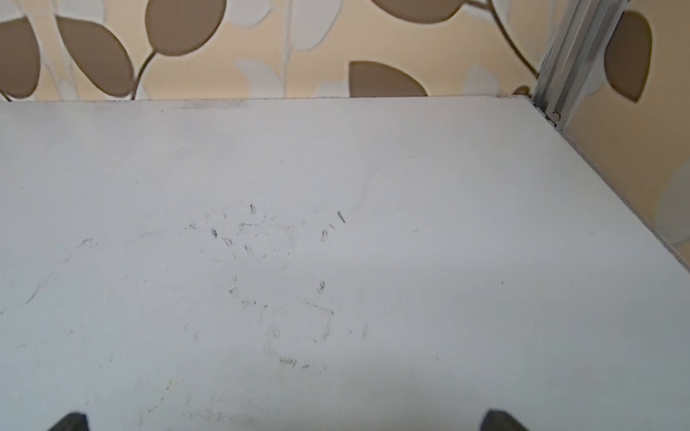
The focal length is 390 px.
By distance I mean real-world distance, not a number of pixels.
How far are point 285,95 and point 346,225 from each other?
0.810 ft

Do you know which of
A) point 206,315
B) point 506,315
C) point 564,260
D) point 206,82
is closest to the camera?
point 206,315

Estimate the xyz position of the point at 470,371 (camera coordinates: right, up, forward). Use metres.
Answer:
(0.065, -0.079, 0.228)

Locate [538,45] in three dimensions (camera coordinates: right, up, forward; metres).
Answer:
(0.214, 0.181, 0.488)

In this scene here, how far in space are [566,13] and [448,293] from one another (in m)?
0.35

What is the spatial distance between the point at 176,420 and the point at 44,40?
44.6 cm

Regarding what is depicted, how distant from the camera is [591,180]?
0.37m

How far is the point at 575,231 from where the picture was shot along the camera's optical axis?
1.061 ft

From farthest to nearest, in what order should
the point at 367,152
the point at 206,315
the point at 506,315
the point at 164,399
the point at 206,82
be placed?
the point at 206,82, the point at 367,152, the point at 506,315, the point at 206,315, the point at 164,399

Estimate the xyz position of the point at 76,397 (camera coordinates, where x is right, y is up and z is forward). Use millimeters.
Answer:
(-141, -90, 186)

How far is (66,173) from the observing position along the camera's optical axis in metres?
0.32

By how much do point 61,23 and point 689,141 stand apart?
0.59 meters

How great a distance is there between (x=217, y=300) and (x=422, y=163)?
0.728 ft

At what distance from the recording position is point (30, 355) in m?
0.20

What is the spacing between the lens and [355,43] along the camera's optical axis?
0.47 metres

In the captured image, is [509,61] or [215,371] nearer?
[215,371]

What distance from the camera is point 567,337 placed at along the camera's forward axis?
25.3 cm

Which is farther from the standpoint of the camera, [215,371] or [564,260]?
[564,260]

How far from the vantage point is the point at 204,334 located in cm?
22.2

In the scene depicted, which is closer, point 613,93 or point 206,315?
point 206,315

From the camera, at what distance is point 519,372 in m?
0.23

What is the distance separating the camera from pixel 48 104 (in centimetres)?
40.7

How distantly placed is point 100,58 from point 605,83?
1.778 ft
